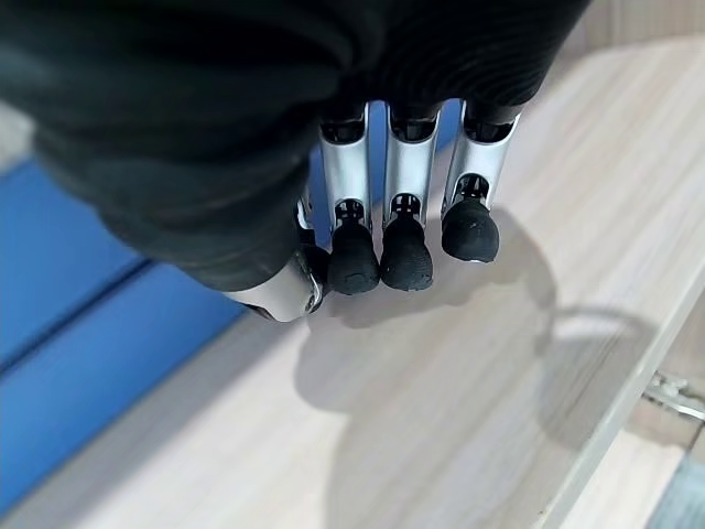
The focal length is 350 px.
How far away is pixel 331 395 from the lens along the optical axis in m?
0.128

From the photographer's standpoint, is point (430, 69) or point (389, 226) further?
point (389, 226)

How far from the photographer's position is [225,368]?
0.147 meters

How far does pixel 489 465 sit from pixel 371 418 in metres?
0.038

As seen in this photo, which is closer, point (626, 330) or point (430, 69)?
point (430, 69)

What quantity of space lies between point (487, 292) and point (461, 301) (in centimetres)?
1.1

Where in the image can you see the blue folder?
(76,365)

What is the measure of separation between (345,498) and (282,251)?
0.270ft

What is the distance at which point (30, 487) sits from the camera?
0.450 feet

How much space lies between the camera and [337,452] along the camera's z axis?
0.380 feet

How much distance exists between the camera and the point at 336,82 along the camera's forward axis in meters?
0.055

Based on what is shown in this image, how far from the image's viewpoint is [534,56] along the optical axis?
6.1 centimetres

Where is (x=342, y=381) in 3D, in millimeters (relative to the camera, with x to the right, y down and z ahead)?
(1, 38, 130)

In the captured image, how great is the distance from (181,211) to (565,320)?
0.127 m

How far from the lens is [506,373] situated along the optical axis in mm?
117

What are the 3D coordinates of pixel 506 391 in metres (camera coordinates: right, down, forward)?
(0.054, 0.036, 0.113)

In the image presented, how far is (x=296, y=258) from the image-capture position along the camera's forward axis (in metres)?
0.089
